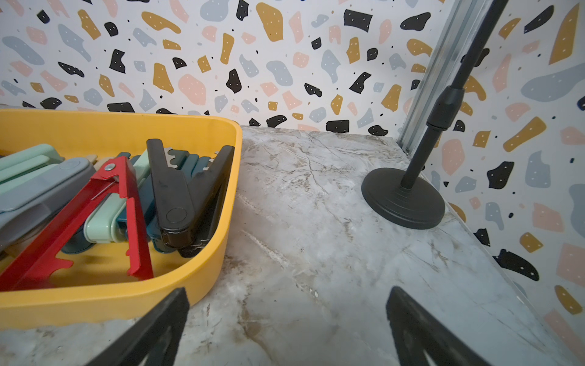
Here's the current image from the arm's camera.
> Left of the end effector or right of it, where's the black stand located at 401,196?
Right.
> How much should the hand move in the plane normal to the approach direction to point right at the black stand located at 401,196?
Right 15.8 cm / down 5.9 cm.
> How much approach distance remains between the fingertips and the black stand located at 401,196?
19.0 cm.
